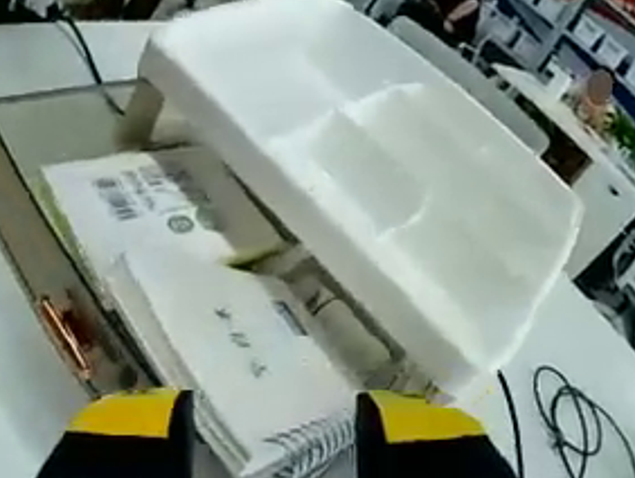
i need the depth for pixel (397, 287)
18.3 cm
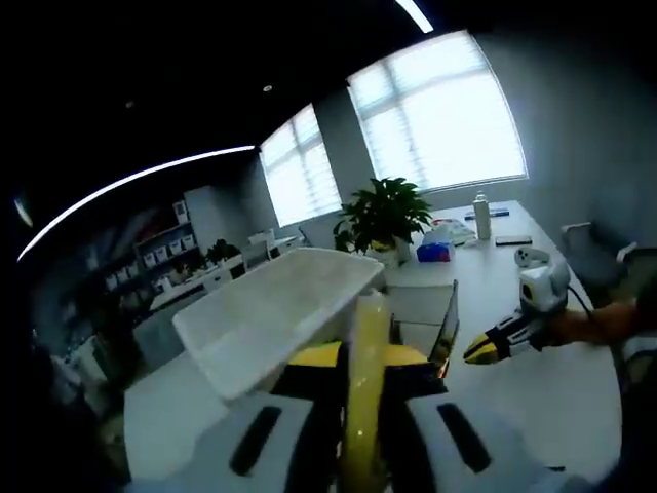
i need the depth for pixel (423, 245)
81.6 cm
